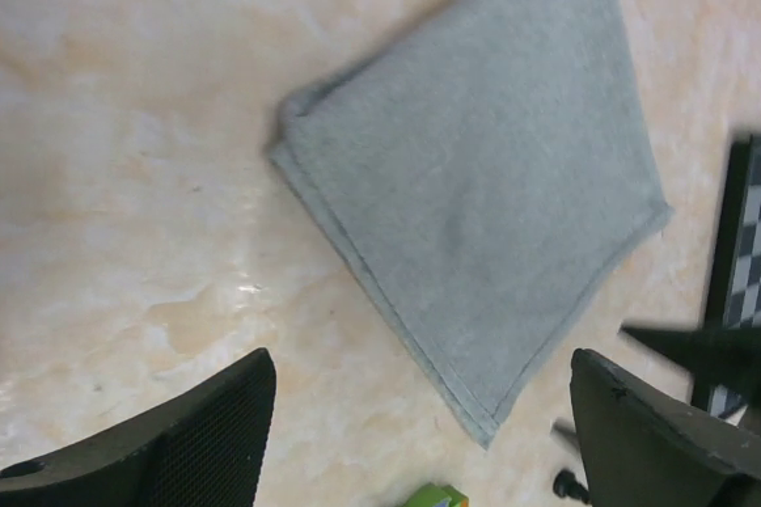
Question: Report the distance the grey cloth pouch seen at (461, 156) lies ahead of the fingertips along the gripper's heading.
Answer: 18.7 cm

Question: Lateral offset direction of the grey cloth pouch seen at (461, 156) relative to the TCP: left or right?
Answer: right

